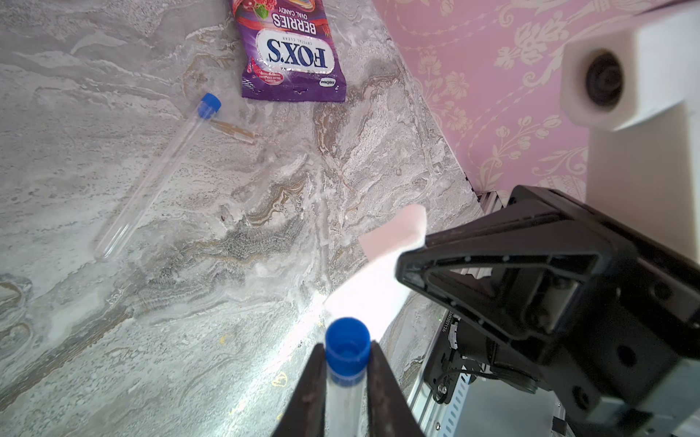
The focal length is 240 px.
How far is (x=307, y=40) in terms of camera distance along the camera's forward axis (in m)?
0.281

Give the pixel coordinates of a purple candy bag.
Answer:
[291, 56]

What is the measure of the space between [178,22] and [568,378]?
379 mm

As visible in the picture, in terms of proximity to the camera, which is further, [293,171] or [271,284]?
[293,171]

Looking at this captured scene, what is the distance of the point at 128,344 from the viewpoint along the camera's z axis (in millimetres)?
195

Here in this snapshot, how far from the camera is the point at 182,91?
0.234 metres

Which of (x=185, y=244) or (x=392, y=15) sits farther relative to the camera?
(x=392, y=15)

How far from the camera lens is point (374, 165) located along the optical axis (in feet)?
1.194

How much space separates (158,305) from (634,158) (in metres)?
0.310

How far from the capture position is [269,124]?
280 millimetres

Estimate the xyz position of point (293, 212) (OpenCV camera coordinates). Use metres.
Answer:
(-0.062, -0.003, 0.285)

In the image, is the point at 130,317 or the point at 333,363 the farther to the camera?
the point at 130,317

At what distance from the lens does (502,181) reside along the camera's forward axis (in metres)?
0.553

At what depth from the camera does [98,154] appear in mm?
196

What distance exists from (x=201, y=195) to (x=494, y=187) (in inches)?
23.28

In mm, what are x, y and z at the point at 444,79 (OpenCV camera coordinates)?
(194, -251, 485)

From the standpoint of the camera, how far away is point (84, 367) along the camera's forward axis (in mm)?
180

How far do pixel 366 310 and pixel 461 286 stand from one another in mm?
51
